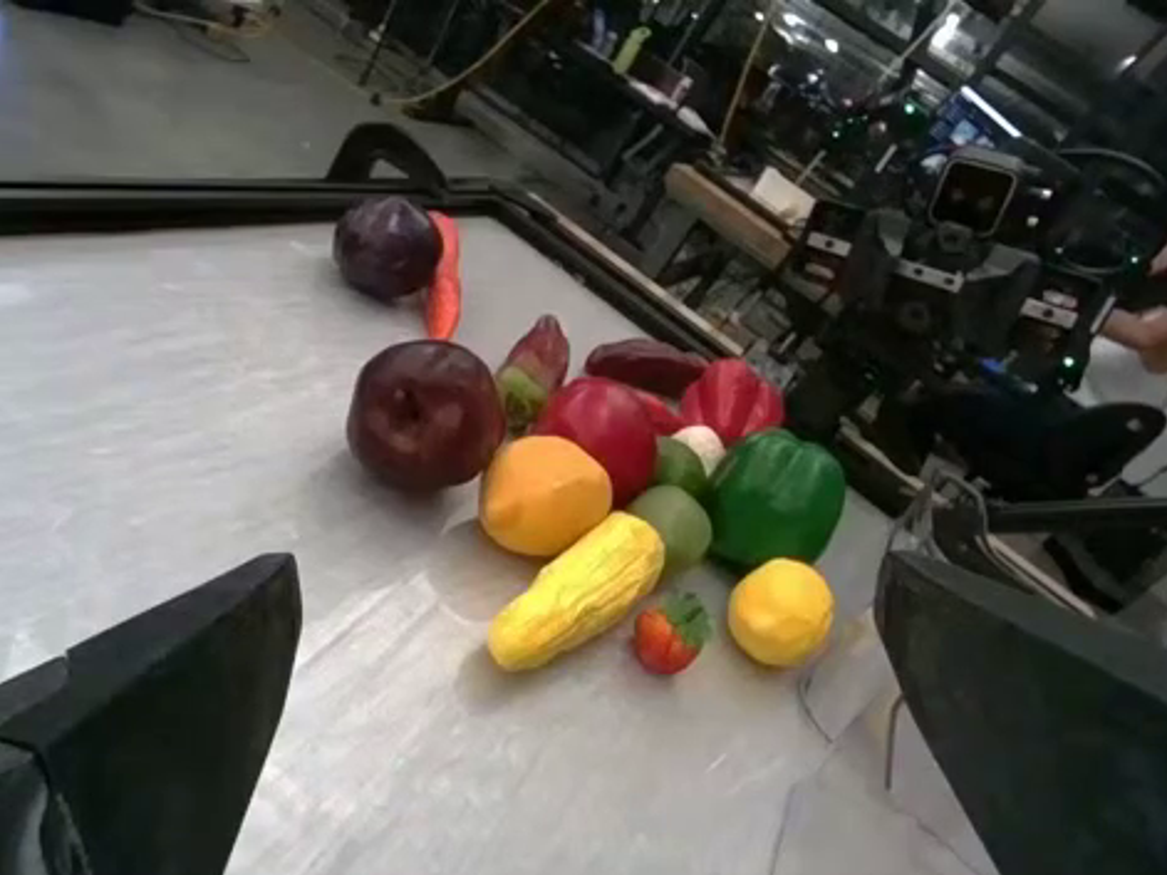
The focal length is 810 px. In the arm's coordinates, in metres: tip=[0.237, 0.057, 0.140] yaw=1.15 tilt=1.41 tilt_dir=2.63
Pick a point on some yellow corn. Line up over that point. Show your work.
Yellow corn: pixel (576, 591)
Spot straight below the gripper: below the image
Offset right in the image: about 0.083 m
Offset up in the image: about 0.165 m
Image right, in the arm's axes = (cos(yaw), sin(yaw)) = (cos(1.15), sin(1.15)) = (0.408, 0.913)
Image up, in the arm's axes = (-sin(yaw), cos(yaw)) = (-0.913, 0.408)
Move = offset right * image right + offset up * image up = 0.083 * (0.408, 0.913) + 0.165 * (-0.913, 0.408) = (-0.117, 0.143) m
Target = tip + move = (0.237, 0.057) + (-0.117, 0.143) = (0.120, 0.200) m
Distance to move = sqrt((-0.117)^2 + 0.143^2) = 0.185 m
Already lined up (within 0.02 m)? 0.185 >= 0.02, so no
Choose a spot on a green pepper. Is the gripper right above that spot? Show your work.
Green pepper: pixel (774, 494)
Spot straight below the gripper: below the image
Offset right in the image: about 0.197 m
Offset up in the image: about 0.280 m
Image right, in the arm's axes = (cos(yaw), sin(yaw)) = (cos(1.15), sin(1.15)) = (0.408, 0.913)
Image up, in the arm's axes = (-sin(yaw), cos(yaw)) = (-0.913, 0.408)
Move = offset right * image right + offset up * image up = 0.197 * (0.408, 0.913) + 0.280 * (-0.913, 0.408) = (-0.175, 0.294) m
Target = tip + move = (0.237, 0.057) + (-0.175, 0.294) = (0.062, 0.351) m
Distance to move = sqrt((-0.175)^2 + 0.294^2) = 0.342 m
Lined up (within 0.02 m)? 0.342 >= 0.02, so no
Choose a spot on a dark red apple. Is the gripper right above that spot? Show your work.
Dark red apple: pixel (424, 412)
Spot straight below the gripper: below the image
Offset right in the image: about 0.001 m
Offset up in the image: about 0.214 m
Image right, in the arm's axes = (cos(yaw), sin(yaw)) = (cos(1.15), sin(1.15)) = (0.408, 0.913)
Image up, in the arm's axes = (-sin(yaw), cos(yaw)) = (-0.913, 0.408)
Move = offset right * image right + offset up * image up = 0.001 * (0.408, 0.913) + 0.214 * (-0.913, 0.408) = (-0.195, 0.088) m
Target = tip + move = (0.237, 0.057) + (-0.195, 0.088) = (0.042, 0.145) m
Distance to move = sqrt((-0.195)^2 + 0.088^2) = 0.214 m
Lined up (within 0.02 m)? 0.214 >= 0.02, so no
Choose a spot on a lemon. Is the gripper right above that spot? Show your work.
Lemon: pixel (779, 611)
Spot straight below the gripper: below the image
Offset right in the image: about 0.198 m
Offset up in the image: about 0.212 m
Image right, in the arm's axes = (cos(yaw), sin(yaw)) = (cos(1.15), sin(1.15)) = (0.408, 0.913)
Image up, in the arm's axes = (-sin(yaw), cos(yaw)) = (-0.913, 0.408)
Move = offset right * image right + offset up * image up = 0.198 * (0.408, 0.913) + 0.212 * (-0.913, 0.408) = (-0.113, 0.267) m
Target = tip + move = (0.237, 0.057) + (-0.113, 0.267) = (0.124, 0.324) m
Distance to move = sqrt((-0.113)^2 + 0.267^2) = 0.290 m
Lined up (within 0.02 m)? 0.290 >= 0.02, so no
